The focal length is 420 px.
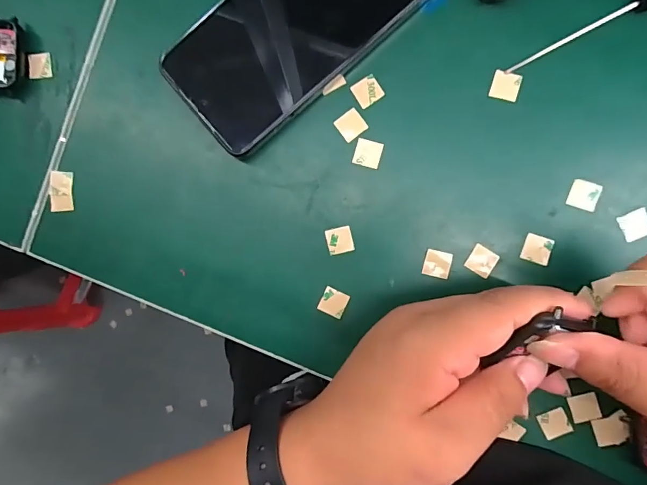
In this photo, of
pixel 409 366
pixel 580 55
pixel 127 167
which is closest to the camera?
pixel 409 366

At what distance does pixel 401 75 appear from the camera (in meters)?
0.250

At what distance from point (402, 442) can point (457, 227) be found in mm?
126

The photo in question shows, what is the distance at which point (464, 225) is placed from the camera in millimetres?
249

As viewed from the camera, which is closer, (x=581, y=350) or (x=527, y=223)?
(x=581, y=350)

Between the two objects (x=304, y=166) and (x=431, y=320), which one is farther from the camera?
(x=304, y=166)

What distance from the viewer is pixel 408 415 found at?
17.7 centimetres

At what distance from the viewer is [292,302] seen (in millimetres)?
256

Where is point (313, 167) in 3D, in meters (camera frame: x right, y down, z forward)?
(-0.006, -0.045, 0.255)

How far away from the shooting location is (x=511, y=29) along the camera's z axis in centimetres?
24.4

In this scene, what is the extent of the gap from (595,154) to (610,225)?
0.041 metres

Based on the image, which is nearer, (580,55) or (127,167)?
(580,55)

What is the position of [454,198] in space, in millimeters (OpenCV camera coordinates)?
(77, -26, 249)

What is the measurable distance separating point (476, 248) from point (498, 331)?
0.075m

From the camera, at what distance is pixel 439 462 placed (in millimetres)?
175

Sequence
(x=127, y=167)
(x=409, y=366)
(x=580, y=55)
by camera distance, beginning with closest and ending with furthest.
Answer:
(x=409, y=366)
(x=580, y=55)
(x=127, y=167)

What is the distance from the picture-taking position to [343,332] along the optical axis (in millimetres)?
255

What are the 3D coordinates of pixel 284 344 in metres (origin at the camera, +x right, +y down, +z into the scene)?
(-0.024, 0.062, 0.256)

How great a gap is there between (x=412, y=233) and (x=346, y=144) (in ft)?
0.216

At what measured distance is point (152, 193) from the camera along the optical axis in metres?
0.267

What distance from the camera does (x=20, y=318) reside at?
2.631ft

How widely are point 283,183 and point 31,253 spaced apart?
17.4 centimetres

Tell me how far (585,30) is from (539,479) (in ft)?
0.795
